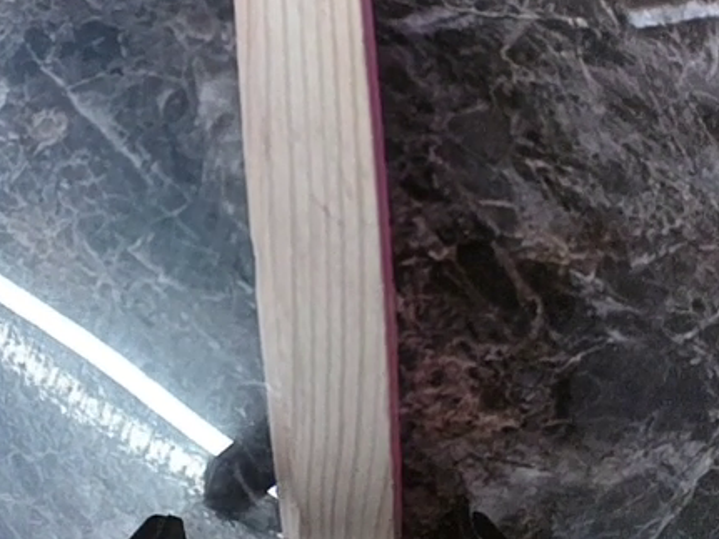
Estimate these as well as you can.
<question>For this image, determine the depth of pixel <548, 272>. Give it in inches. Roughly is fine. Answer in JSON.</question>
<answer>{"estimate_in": 4}</answer>
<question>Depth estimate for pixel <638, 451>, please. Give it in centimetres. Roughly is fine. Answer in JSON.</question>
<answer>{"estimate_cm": 9}</answer>
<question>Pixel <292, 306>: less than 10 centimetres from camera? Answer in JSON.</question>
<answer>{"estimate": true}</answer>
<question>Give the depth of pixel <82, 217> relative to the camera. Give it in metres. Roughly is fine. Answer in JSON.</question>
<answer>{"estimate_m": 0.10}</answer>
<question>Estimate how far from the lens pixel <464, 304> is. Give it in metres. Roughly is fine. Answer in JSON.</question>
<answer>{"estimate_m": 0.09}</answer>
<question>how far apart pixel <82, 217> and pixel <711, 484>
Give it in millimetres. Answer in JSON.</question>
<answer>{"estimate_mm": 131}</answer>
